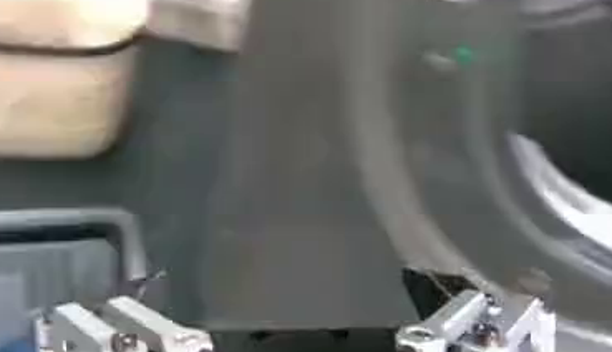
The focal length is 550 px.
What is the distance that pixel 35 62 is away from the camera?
2.590 feet

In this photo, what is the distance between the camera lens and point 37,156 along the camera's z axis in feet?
2.96

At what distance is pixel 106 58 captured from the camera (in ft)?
2.70

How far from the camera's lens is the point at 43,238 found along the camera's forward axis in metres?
0.53

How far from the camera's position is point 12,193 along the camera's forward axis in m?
0.85

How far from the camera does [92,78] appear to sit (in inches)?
32.68

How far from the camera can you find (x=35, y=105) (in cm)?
83.2
